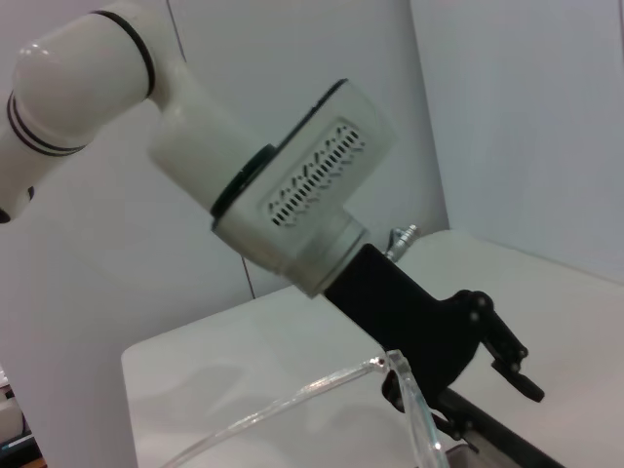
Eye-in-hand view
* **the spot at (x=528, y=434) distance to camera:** 529 millimeters.
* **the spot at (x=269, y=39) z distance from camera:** 896 millimeters.
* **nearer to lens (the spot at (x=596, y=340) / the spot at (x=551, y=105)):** The spot at (x=596, y=340).
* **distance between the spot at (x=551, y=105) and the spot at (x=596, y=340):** 298 millimeters.
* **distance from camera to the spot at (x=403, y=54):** 985 millimeters.
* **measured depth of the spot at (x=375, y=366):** 681 millimeters.
